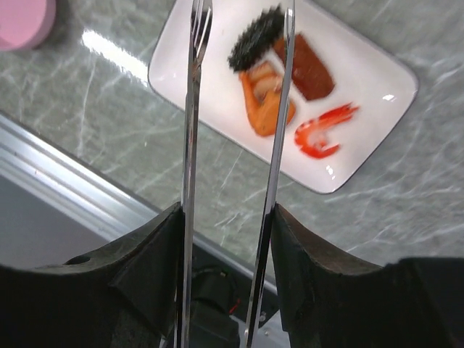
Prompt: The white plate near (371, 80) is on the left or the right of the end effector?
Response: right

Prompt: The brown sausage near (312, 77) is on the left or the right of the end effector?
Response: right

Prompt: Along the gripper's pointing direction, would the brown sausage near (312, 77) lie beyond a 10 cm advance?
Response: yes

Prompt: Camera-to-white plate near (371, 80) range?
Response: 28.5 cm

